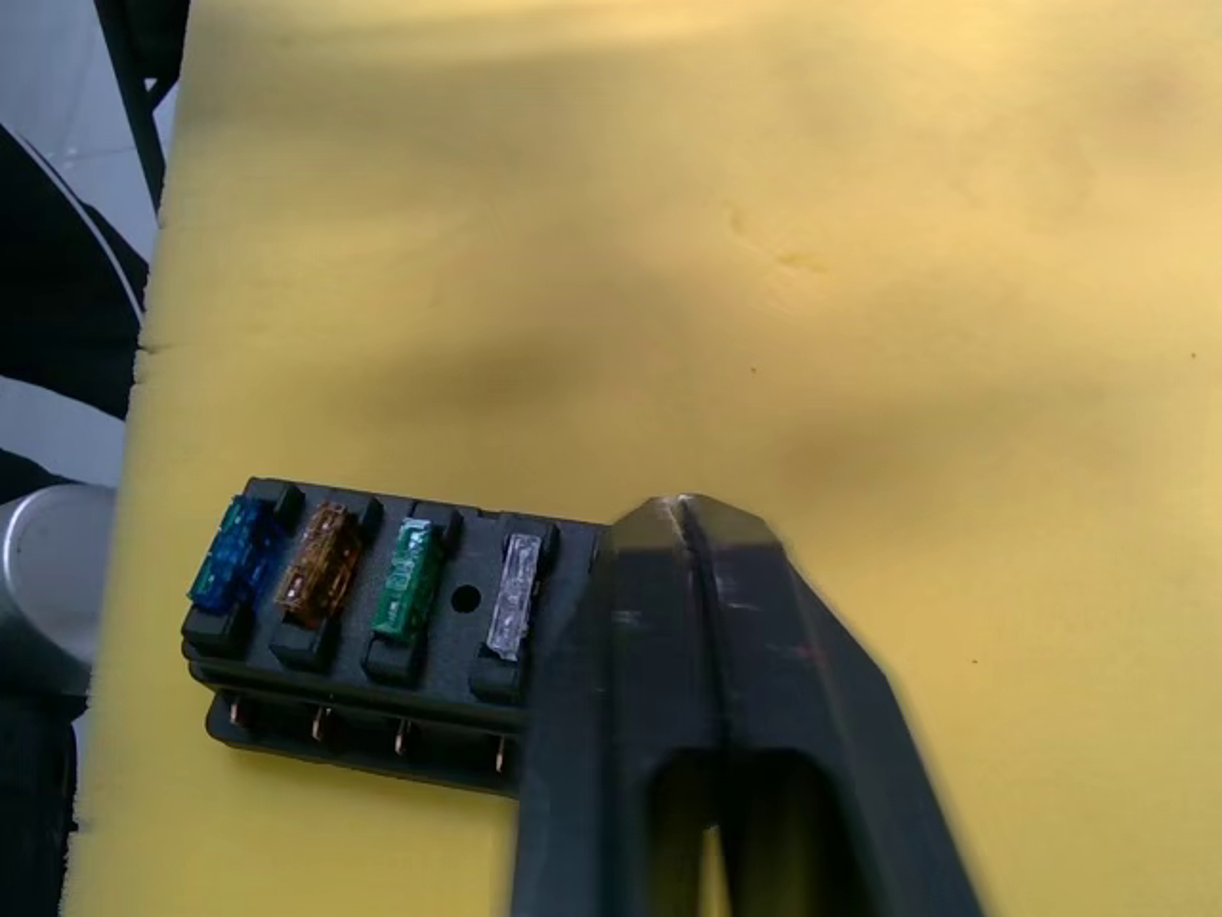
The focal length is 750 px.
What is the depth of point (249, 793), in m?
0.130
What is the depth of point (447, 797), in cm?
13.0
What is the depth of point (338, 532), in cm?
12.3
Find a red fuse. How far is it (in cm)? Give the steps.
Position in the image: (316, 581)
Edge pixels: (297, 622), (350, 512)
Size in the image = sqrt((350 - 297)**2 + (622 - 512)**2) = 122 px
Real size ~ 1.9 cm
Depth = focal length * real size / size in the image = 750 * 1.9 / 122 = 11.7 cm
